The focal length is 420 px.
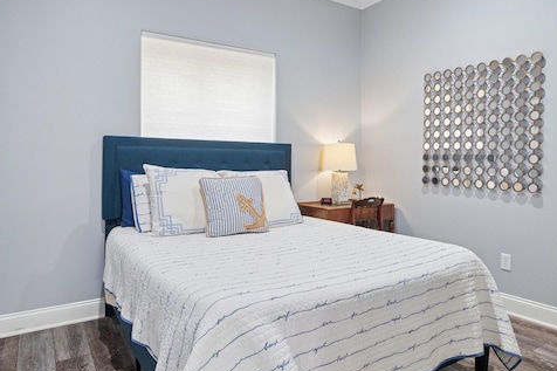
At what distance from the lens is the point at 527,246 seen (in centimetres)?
294

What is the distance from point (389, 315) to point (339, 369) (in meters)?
0.29

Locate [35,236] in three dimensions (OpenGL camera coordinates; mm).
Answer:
(-1584, -339, -2826)

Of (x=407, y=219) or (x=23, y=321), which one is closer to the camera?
(x=23, y=321)

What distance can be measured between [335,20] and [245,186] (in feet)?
7.43

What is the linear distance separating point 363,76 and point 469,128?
140 centimetres

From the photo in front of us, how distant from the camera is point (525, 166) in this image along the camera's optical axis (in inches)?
115

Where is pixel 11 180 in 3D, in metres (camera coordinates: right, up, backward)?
(-1.69, 0.03, -2.75)

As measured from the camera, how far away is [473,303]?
6.28 feet

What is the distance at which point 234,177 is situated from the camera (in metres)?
2.83

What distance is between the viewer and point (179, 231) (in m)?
2.62

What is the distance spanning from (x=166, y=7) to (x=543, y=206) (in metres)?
3.09

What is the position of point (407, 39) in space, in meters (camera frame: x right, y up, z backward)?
(1.18, 1.33, -3.79)

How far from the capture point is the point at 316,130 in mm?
4049

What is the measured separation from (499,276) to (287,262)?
208 cm

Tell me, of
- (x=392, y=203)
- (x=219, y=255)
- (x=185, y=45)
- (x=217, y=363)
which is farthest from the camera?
(x=392, y=203)

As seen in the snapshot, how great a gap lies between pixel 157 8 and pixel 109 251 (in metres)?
1.80

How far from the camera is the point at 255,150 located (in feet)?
11.8

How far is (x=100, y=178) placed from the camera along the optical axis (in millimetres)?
3015

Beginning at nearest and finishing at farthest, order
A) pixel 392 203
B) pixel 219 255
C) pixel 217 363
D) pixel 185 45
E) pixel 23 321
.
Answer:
1. pixel 217 363
2. pixel 219 255
3. pixel 23 321
4. pixel 185 45
5. pixel 392 203

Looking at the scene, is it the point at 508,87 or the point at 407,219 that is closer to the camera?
the point at 508,87

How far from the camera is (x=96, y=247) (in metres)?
3.02

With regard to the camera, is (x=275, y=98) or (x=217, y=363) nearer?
(x=217, y=363)
